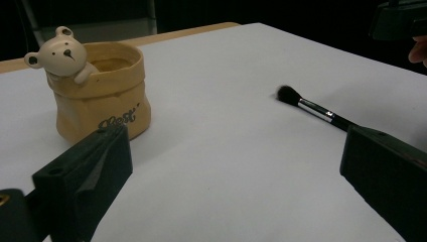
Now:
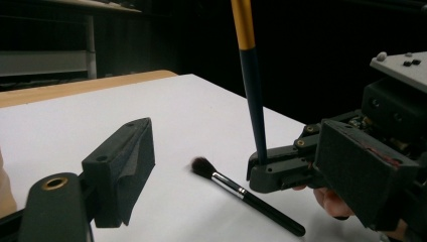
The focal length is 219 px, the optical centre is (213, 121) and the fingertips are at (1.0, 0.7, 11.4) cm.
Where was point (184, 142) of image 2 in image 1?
[265, 76]
